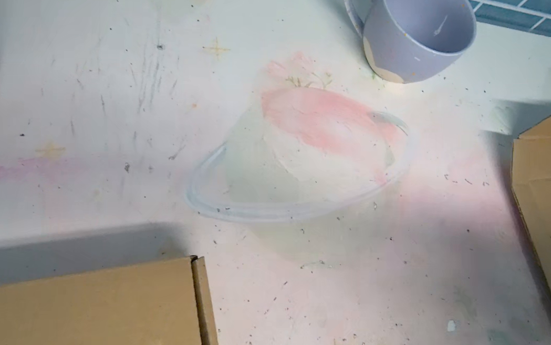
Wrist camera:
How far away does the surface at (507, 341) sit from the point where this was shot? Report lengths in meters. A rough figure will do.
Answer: roughly 0.37 m
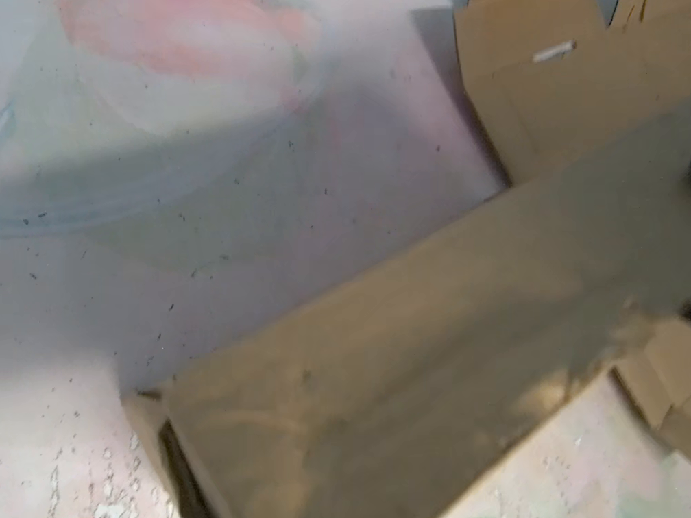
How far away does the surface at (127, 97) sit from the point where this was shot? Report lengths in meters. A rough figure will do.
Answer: roughly 0.27 m
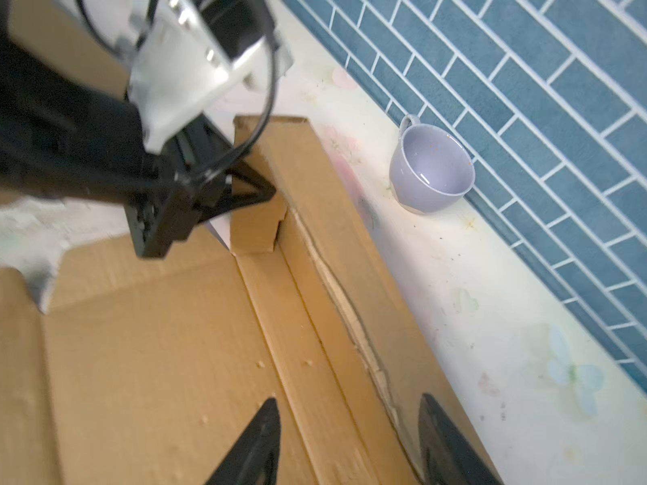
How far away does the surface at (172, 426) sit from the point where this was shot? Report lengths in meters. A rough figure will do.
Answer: roughly 0.24 m
